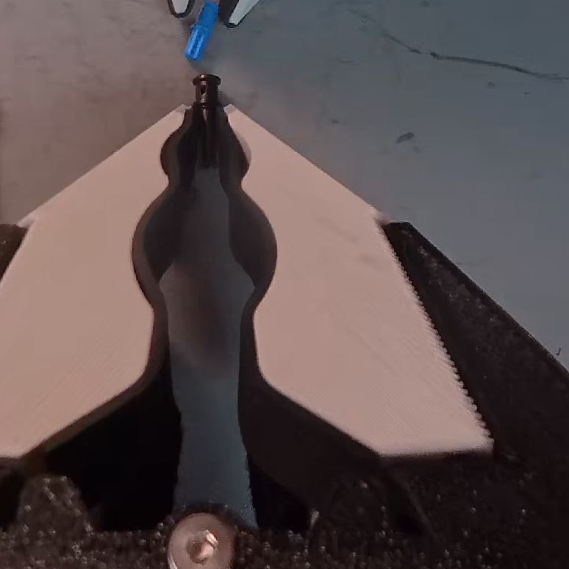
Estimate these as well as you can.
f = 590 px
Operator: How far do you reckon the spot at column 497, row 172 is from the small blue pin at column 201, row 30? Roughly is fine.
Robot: About 9 cm.
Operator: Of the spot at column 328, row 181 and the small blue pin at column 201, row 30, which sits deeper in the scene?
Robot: Probably the small blue pin at column 201, row 30.
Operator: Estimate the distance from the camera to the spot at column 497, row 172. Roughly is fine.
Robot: Around 18 cm.
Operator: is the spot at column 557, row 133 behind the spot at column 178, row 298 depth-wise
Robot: yes
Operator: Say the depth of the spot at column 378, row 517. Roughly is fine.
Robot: Depth: 6 cm.
